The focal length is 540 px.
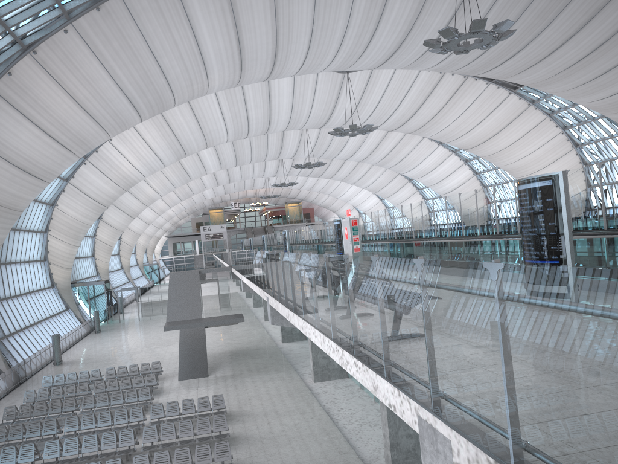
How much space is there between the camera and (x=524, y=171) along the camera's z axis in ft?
178

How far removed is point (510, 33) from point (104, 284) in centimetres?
4081

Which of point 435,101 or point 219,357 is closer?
point 219,357

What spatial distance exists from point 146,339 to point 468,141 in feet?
115

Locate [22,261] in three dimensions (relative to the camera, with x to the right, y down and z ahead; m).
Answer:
(-20.19, 2.10, 37.66)

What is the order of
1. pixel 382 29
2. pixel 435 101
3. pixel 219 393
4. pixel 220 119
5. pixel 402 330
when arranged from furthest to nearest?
pixel 435 101, pixel 220 119, pixel 382 29, pixel 219 393, pixel 402 330

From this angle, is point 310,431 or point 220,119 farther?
point 220,119

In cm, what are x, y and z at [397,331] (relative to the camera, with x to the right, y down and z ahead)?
(69, 78, 420)

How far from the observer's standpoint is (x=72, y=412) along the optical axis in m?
21.3

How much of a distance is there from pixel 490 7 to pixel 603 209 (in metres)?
22.2

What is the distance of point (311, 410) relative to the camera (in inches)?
767

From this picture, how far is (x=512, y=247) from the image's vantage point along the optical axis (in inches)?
429

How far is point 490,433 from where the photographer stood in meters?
2.89

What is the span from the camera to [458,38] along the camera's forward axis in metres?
23.0

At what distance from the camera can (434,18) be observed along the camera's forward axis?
95.7ft

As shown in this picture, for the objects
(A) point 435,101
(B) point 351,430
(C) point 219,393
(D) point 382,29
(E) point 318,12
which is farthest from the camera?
(A) point 435,101

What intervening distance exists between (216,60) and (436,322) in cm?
2706

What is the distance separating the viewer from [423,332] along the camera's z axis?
3.67m

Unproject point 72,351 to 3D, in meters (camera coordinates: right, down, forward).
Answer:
(-16.18, 8.21, 36.66)

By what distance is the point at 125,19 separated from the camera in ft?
77.0

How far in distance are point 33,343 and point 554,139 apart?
46.2 metres

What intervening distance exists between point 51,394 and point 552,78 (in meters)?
34.7

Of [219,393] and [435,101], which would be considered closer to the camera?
[219,393]
